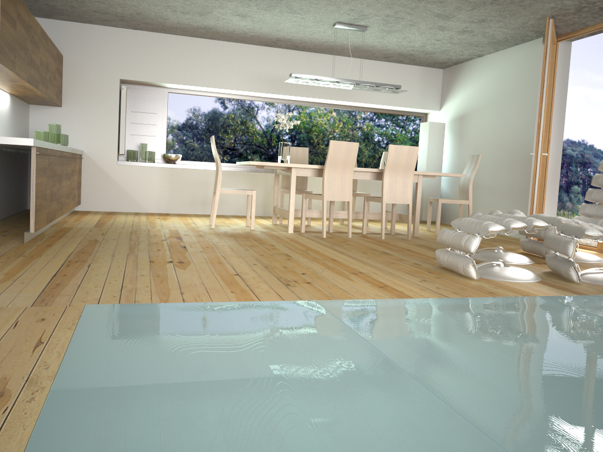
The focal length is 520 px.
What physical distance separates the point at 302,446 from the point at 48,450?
0.58 metres

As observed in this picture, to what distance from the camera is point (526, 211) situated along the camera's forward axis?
6437 millimetres

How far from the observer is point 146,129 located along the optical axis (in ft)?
24.5

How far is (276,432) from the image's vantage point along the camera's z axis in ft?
4.29

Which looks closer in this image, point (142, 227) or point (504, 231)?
point (504, 231)

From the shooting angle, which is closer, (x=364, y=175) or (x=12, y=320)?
(x=12, y=320)

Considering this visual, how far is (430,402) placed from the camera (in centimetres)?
154

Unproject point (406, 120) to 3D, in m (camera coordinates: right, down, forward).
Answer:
(1.74, -1.50, 8.71)

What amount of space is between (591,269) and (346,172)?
2.55 metres

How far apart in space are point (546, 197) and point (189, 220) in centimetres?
442

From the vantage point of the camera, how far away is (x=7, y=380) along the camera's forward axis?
1.53m

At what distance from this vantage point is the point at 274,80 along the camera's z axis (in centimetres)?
758

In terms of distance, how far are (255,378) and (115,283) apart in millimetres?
1481

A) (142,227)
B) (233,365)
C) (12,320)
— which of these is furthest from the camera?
(142,227)

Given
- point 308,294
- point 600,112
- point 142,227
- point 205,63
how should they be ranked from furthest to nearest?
point 600,112 → point 205,63 → point 142,227 → point 308,294

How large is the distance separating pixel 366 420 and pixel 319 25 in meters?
5.62

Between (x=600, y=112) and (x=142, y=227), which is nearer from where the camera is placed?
(x=142, y=227)

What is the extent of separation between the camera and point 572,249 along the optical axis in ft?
11.7

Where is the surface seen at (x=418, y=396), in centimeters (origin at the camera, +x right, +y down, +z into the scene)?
(35, 56, 157)

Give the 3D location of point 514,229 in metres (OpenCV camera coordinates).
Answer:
(1.43, 0.13, 3.50)

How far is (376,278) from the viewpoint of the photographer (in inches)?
134

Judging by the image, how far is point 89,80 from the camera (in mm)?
6866

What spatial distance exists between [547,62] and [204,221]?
14.0 ft
